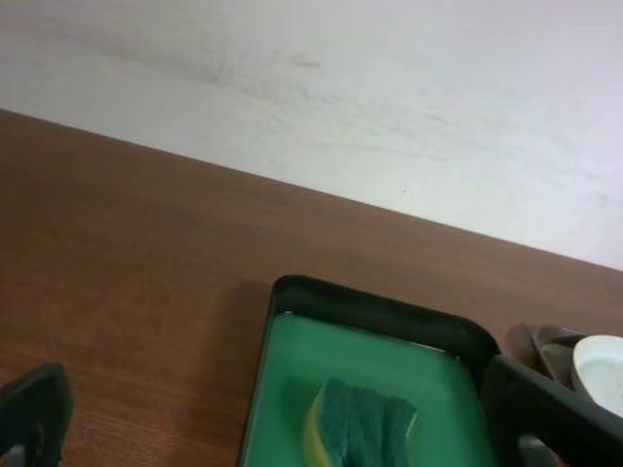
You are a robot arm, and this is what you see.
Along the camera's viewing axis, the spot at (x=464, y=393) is 34.4 cm out.
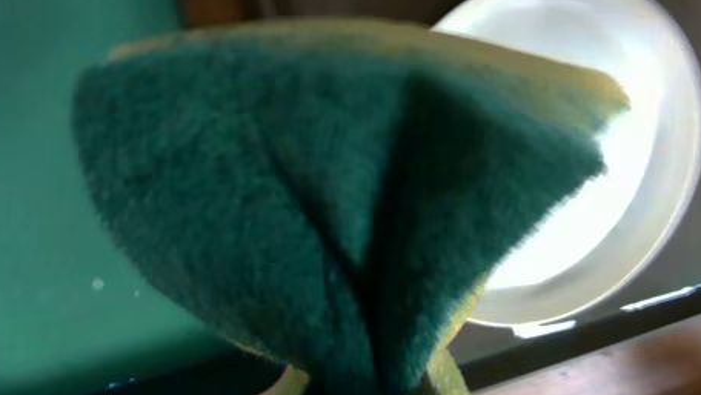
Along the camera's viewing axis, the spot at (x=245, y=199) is 6.9 cm out.
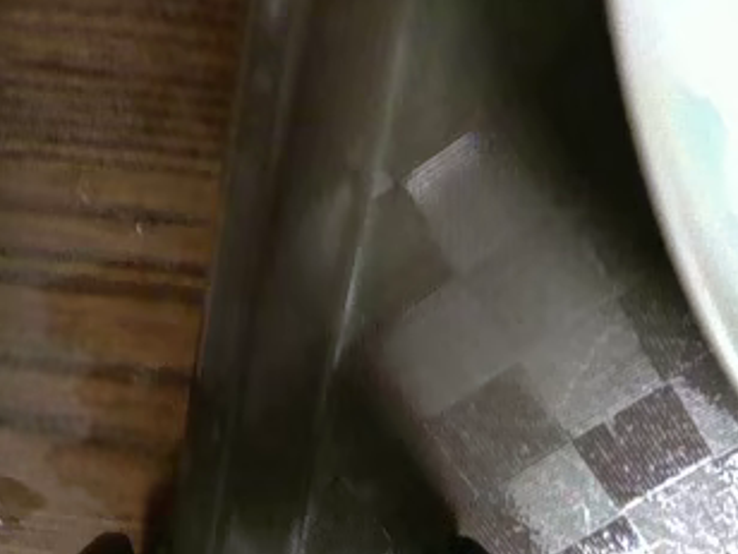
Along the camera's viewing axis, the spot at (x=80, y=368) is 8.9 cm out.
